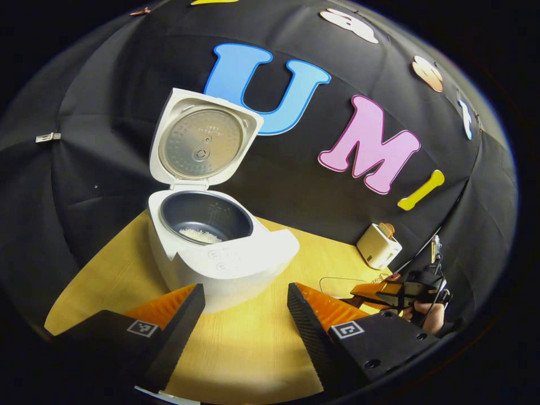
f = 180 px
Prompt: Checking: how far is the spot at pixel x=188, y=168 from my camera right now? Roughly is fine.
Response: About 0.39 metres

Prompt: How far from the camera would you say the spot at pixel x=363, y=107 is? Roughly is fine.
Response: About 0.43 metres

Prompt: Report the point-to-point distance between the spot at pixel x=120, y=211 and the spot at pixel x=283, y=259. Roughly is fine.
Response: About 0.71 metres

